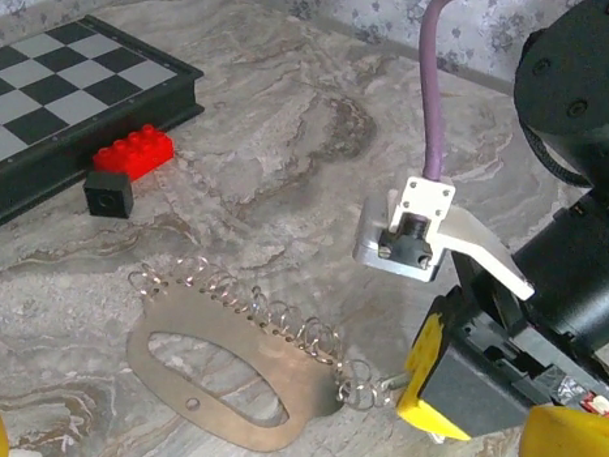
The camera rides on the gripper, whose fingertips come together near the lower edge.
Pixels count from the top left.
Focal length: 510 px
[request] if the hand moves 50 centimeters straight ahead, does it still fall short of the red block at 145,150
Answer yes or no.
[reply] No
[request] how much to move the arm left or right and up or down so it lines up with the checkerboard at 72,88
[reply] Shift 17.0 centimeters to the left and 0.2 centimeters up.
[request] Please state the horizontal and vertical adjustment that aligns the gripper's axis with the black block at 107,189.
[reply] The sideways and vertical offset from the gripper's axis to the black block at 107,189 is 11.6 centimeters to the left and 5.7 centimeters down.
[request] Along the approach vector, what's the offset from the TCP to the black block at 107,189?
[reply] The black block at 107,189: 29.7 centimeters.
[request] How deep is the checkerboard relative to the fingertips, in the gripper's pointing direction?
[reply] 40.6 centimeters from the fingertips.
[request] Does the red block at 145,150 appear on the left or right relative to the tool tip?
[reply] Going by the photo, left.
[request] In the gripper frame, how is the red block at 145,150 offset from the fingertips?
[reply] The fingertips will meet the red block at 145,150 after a gripper-frame move of 9.8 centimeters to the left, 4.3 centimeters down and 36.0 centimeters forward.
